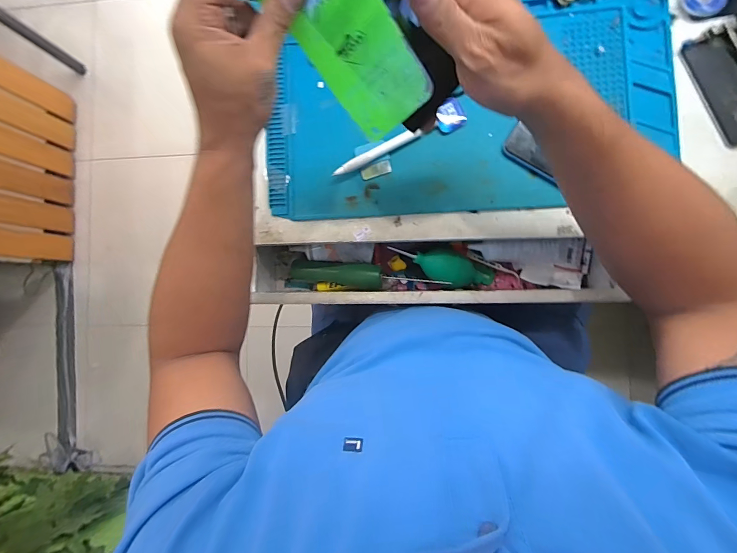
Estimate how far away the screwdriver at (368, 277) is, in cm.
51.3
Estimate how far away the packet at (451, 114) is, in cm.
42.7
